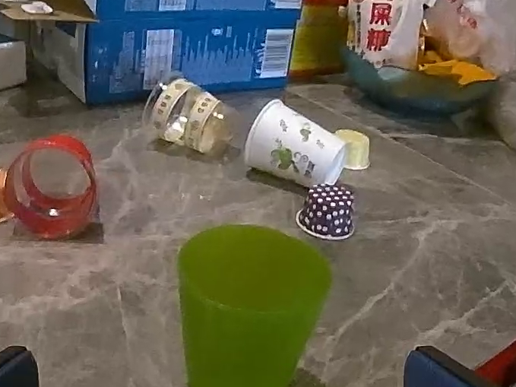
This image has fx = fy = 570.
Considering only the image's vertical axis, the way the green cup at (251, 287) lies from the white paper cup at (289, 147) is down.
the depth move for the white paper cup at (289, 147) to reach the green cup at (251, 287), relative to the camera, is closer
